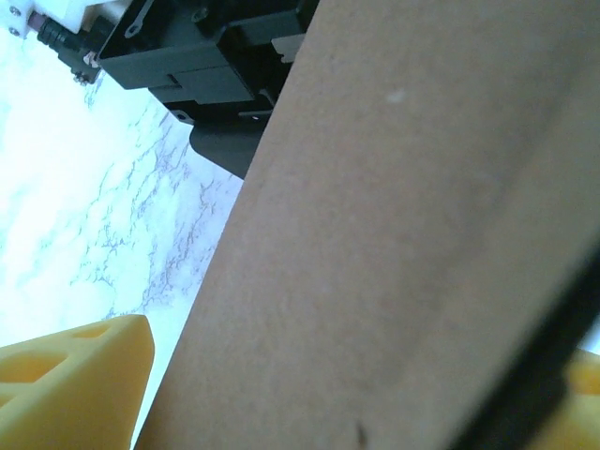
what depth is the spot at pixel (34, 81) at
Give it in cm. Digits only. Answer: 32.1
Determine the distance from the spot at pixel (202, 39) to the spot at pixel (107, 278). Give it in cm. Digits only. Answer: 27.4
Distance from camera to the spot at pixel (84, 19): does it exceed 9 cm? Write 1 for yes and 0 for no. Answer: 1
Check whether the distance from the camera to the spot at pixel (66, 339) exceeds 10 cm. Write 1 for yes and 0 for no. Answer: 0
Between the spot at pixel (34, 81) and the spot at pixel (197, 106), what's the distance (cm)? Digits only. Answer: 29.6
